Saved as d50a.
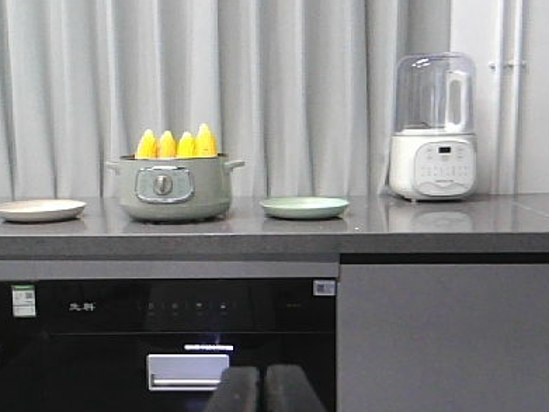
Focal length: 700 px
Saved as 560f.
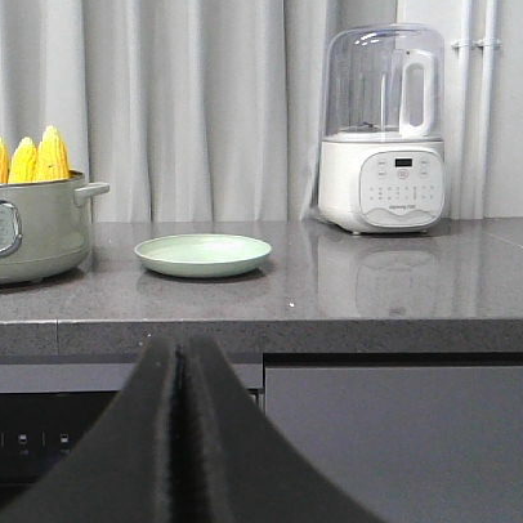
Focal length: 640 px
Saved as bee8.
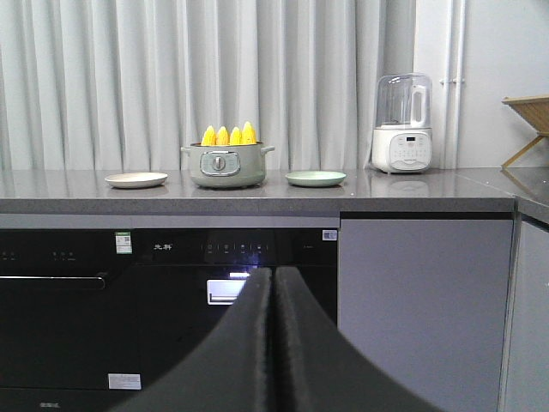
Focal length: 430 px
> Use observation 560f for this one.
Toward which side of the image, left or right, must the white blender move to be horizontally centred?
Left
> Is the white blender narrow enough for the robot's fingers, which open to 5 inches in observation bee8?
Nope
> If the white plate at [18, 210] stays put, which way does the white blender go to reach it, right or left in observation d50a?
Left
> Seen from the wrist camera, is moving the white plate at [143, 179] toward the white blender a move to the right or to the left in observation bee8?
Right
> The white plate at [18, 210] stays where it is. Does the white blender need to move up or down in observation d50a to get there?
Down
